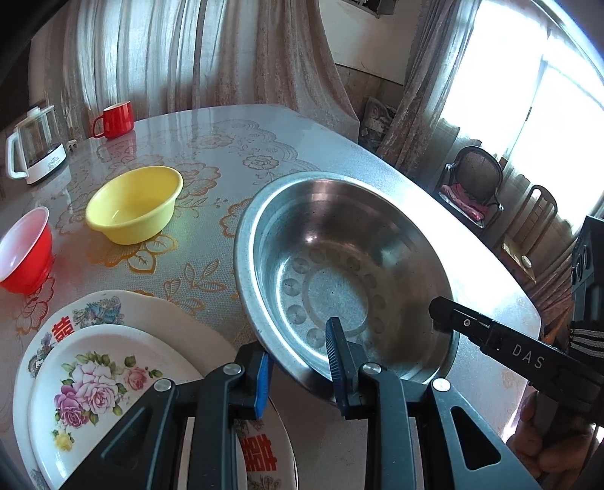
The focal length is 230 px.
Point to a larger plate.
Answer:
(159, 313)

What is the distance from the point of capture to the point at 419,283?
18.3cm

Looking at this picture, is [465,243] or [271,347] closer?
[271,347]

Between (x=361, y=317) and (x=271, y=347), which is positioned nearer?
(x=271, y=347)

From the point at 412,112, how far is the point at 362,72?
2.405 ft

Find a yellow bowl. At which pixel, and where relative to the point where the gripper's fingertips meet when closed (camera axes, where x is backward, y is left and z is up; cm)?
(132,204), offset (-9.0, 20.2, 10.6)

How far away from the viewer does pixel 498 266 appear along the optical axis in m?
0.295

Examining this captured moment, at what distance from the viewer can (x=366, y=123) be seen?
2098 mm

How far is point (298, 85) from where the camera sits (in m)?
1.296

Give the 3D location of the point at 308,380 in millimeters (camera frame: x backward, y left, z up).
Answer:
(-88, -3, -49)

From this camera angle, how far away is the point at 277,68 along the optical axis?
1181 mm

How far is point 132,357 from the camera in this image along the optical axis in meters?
0.108

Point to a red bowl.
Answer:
[26, 256]

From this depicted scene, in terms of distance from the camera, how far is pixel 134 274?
174 millimetres

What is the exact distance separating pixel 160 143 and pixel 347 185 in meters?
0.412

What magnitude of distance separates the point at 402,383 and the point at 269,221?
0.390 ft

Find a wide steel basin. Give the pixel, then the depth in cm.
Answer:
(340,241), 20.2 cm

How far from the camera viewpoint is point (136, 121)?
461mm

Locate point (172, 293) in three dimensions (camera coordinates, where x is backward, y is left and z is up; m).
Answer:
(-0.172, 0.106, -0.025)

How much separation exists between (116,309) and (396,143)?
2.446 meters

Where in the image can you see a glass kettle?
(34,147)

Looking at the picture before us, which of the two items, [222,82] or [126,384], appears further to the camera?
[222,82]

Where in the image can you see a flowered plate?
(94,377)
